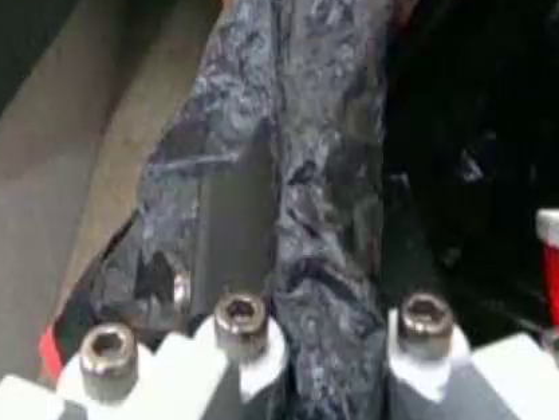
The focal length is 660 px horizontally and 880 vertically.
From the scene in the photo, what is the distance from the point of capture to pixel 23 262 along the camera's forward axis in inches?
20.67

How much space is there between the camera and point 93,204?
2.270 ft

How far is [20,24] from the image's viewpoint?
496 millimetres

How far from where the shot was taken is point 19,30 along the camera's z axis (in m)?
0.493

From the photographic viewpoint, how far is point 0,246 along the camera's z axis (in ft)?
1.611

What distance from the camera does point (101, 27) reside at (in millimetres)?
791
